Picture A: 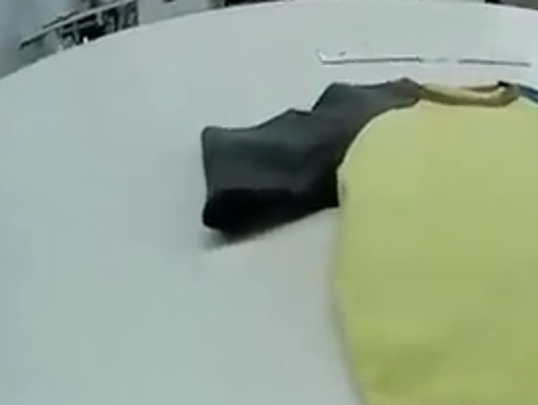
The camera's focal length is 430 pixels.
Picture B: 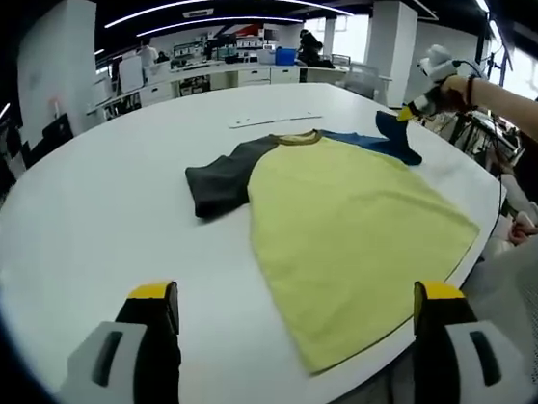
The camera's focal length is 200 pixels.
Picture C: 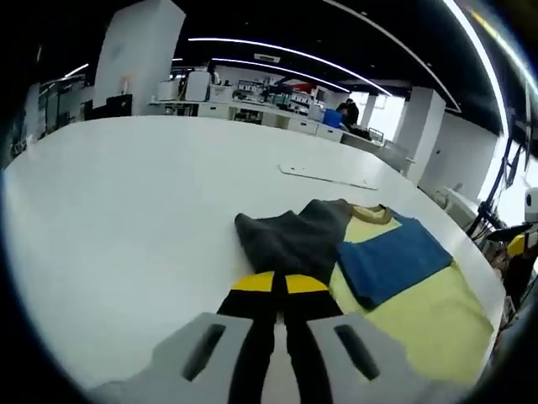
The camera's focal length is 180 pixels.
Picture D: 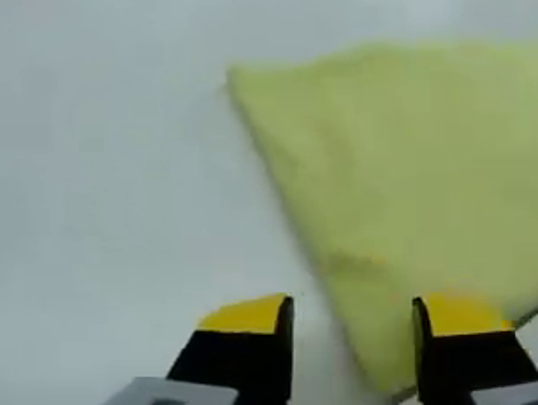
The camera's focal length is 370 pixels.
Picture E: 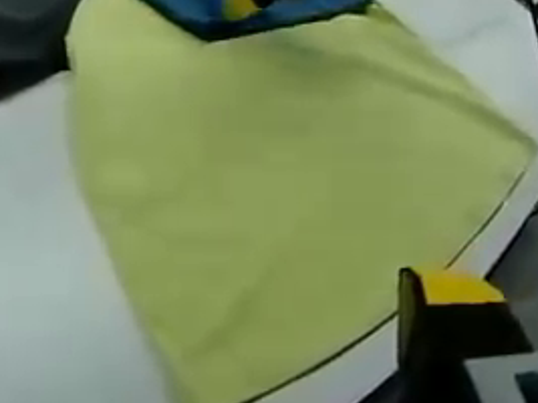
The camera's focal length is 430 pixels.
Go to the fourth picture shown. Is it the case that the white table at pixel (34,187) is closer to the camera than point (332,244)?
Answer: no
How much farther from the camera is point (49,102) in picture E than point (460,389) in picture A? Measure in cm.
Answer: 10.1 centimetres
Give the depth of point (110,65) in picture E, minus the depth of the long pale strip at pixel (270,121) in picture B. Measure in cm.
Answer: -28.1 centimetres
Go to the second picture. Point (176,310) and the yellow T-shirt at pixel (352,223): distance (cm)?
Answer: 23.5 centimetres
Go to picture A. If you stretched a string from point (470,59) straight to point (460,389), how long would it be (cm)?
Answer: 49.0 centimetres
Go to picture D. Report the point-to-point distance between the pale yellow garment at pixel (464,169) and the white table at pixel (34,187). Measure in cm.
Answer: 25.6 centimetres
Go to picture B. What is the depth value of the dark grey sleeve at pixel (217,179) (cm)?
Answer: 30.8 centimetres
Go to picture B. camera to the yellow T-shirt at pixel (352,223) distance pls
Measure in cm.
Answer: 25.8 centimetres
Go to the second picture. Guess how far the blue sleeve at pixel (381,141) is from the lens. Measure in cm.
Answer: 44.5 centimetres
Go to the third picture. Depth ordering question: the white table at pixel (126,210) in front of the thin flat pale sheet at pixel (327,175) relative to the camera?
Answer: yes
